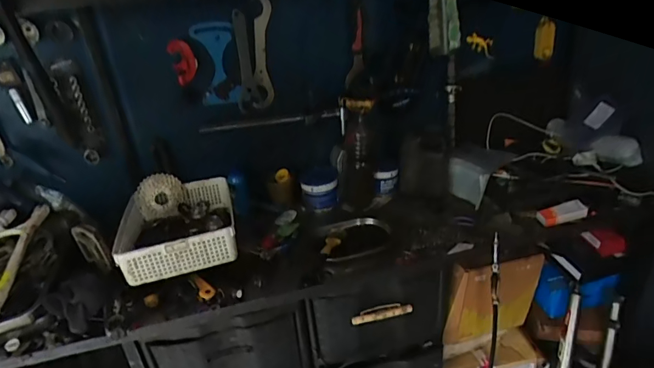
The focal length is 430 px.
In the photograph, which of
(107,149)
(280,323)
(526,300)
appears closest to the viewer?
(280,323)

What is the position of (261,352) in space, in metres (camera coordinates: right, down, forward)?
(-0.144, 0.371, 0.949)

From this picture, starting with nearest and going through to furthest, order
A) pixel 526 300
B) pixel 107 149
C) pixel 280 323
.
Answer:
pixel 280 323 < pixel 107 149 < pixel 526 300

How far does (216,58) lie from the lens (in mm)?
1054

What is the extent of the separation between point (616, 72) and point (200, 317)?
1128mm

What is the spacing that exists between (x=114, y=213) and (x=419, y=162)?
0.84 meters

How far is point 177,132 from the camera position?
1.11 metres

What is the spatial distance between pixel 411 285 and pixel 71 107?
88.4 centimetres

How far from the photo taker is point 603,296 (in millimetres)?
1215

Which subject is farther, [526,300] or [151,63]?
[526,300]

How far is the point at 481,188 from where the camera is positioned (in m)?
1.10

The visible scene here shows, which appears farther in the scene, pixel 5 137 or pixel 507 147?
pixel 507 147

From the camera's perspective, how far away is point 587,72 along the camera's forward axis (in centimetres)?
107.6

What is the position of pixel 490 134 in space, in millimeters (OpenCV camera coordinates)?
(469, -141, 1240)

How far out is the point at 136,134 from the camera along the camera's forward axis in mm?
1082

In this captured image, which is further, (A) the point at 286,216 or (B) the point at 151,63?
(A) the point at 286,216

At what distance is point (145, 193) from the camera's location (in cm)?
110.5

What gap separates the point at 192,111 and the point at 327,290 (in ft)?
1.84

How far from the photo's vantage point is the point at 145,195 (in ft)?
3.63

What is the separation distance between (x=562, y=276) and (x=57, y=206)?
1.37 m

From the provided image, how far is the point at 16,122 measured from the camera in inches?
39.04

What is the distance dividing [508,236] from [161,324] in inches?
30.24

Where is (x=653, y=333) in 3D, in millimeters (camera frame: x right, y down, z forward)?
(918, 420, 1212)
